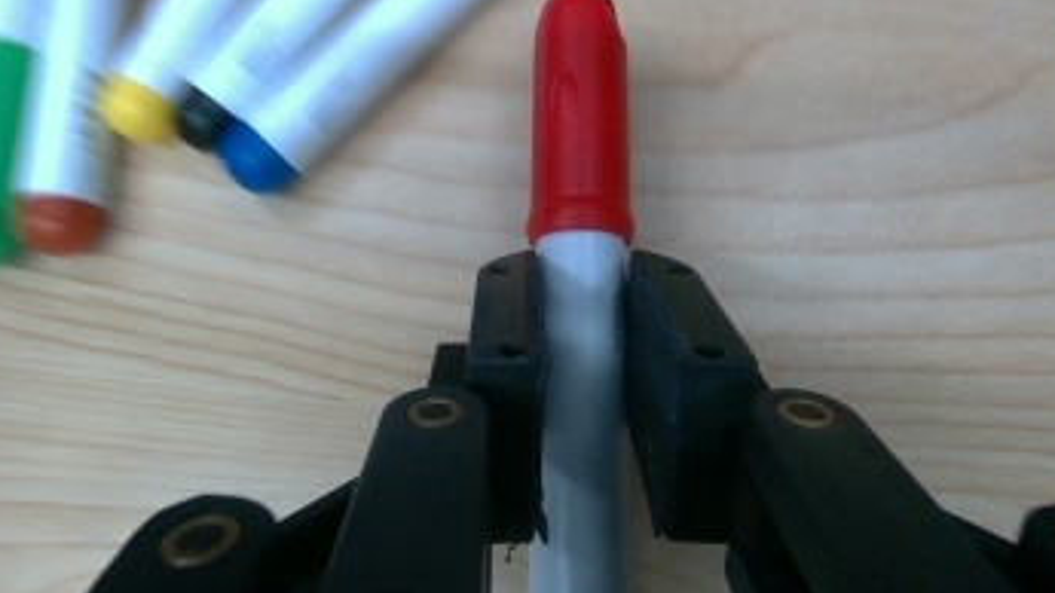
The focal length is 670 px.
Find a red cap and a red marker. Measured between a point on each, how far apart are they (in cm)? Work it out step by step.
Red cap: at (582, 74), depth ~ 9.9 cm
Red marker: at (582, 221), depth ~ 9.6 cm
Offset across the image ~ 2.2 cm
Depth offset = 9.9 - 9.6 = 0.3 cm
Straight-line distance = sqrt(offset across the image**2 + depth offset**2) = sqrt(2.2**2 + 0.3**2) = 2.2 cm
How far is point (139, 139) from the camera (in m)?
0.136
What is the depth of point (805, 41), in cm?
13.4
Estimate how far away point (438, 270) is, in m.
0.130
